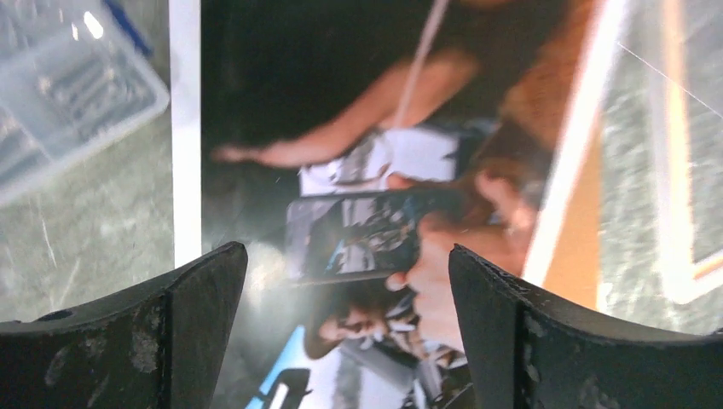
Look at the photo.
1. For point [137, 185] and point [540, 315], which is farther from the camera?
point [137, 185]
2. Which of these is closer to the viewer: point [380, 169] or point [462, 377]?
point [380, 169]
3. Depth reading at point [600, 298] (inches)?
14.6
